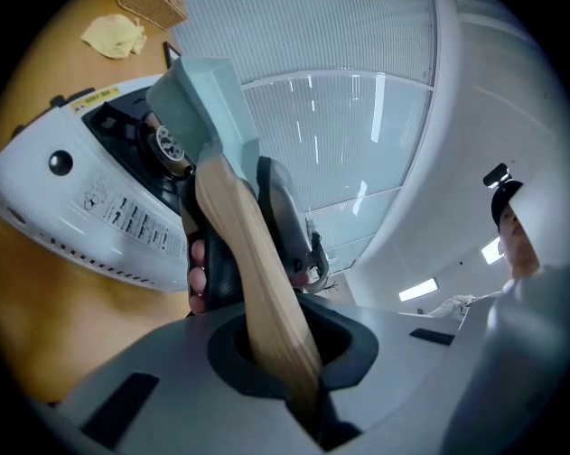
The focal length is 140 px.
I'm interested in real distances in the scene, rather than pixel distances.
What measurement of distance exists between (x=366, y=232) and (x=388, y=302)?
8.052 feet

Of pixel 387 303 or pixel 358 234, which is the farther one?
pixel 387 303

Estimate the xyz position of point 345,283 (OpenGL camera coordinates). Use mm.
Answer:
(1844, -1720, -3780)

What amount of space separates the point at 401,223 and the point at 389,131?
201.5 centimetres

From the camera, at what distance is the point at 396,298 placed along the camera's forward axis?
2.55m

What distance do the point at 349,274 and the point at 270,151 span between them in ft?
13.85

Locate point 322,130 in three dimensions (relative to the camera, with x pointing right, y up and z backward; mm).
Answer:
(239, 612, -737)

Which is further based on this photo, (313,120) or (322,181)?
(322,181)

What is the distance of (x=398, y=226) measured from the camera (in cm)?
216.2

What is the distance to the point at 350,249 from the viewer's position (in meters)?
2.48

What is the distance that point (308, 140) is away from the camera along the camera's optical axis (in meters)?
0.78

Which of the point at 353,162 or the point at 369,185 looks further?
the point at 369,185

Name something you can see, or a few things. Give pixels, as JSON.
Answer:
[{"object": "pan", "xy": [198, 97]}, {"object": "stove", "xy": [94, 206]}]

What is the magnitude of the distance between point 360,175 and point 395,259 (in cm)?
264.5

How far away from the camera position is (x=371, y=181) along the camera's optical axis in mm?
1162

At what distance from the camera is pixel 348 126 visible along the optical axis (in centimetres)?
72.9

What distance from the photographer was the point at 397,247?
2440 millimetres

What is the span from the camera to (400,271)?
96.33 inches
